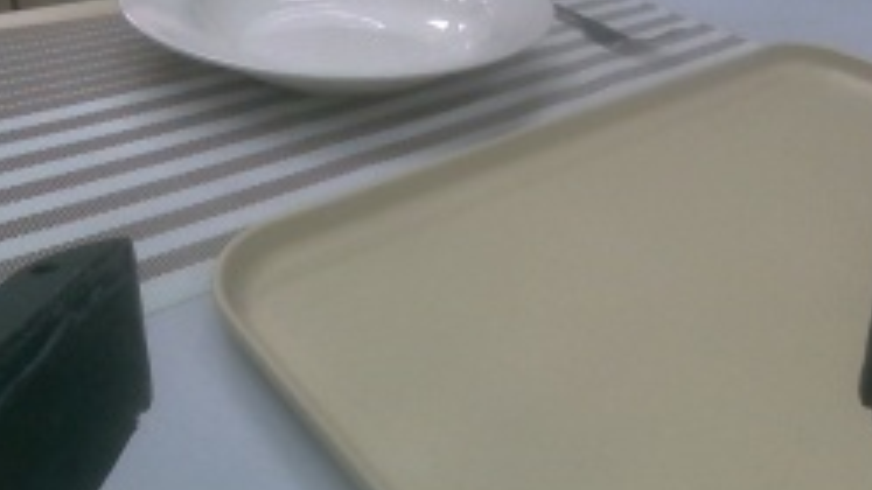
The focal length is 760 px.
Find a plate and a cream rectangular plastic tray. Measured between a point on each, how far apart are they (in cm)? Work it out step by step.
Plate: pixel (330, 12), depth ≈ 43.4 cm
Cream rectangular plastic tray: pixel (555, 327), depth ≈ 23.4 cm
Difference in the image plane ≈ 17.8 cm
Depth difference = 43.4 - 23.4 = 20.0 cm
Straight-line distance = sqrt(difference in the image plane^2 + depth difference^2) = sqrt(17.8^2 + 20.0^2) = 26.8 cm
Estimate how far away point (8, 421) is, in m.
0.064
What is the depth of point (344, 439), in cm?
18.1
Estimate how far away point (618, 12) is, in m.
0.496
